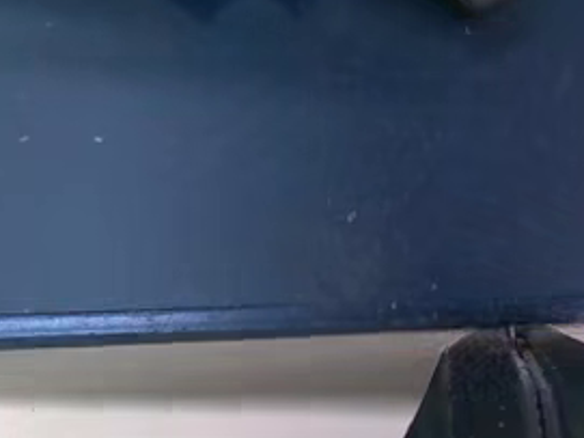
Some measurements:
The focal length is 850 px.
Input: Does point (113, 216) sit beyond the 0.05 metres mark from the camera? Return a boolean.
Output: True
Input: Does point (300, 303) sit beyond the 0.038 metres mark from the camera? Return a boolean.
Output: True
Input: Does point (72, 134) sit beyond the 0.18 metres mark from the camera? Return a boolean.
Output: False
